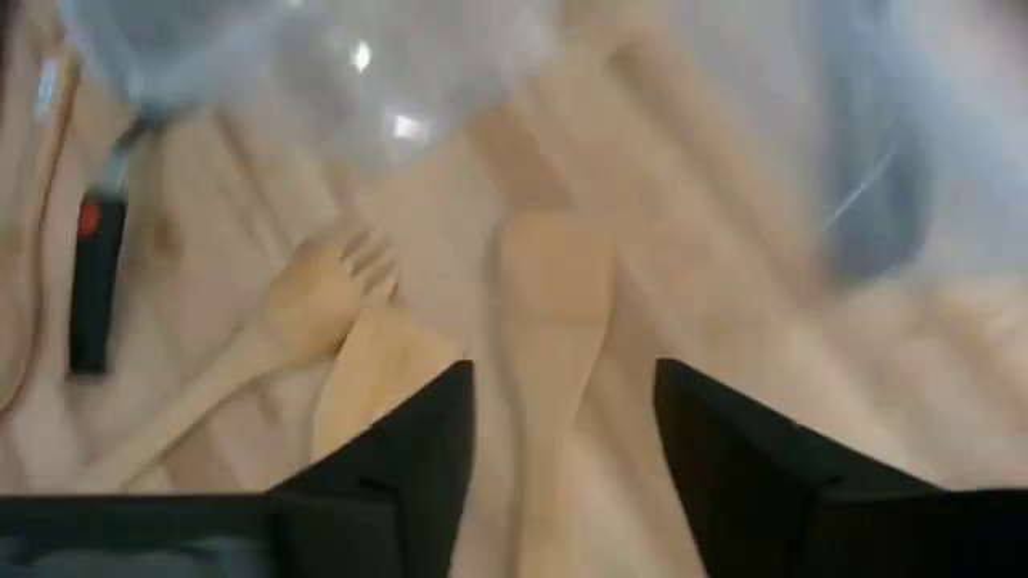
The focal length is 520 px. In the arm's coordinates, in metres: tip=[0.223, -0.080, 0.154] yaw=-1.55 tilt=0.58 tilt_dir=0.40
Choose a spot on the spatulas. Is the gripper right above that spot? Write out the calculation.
Spatulas: at (551, 328)
Where the gripper would land: (620, 379)
Error right in the picture ~ -0.036 m
Error up in the picture ~ 0.028 m
Picture right, in the arm's axes = (cos(yaw), sin(yaw)) = (cos(-1.55), sin(-1.55)) = (0.021, -1.000)
Picture up, in the arm's axes = (-sin(yaw), cos(yaw)) = (1.000, 0.021)
Move = error right * picture right + error up * picture up = -0.036 * (0.021, -1.000) + 0.028 * (1.000, 0.021) = (0.027, 0.037) m
New position = tip + move = (0.223, -0.080) + (0.027, 0.037) = (0.250, -0.043) m
Length of the move = sqrt(0.027**2 + 0.037**2) = 0.046 m
Lined up (within 0.02 m)? 0.046 >= 0.02, so no
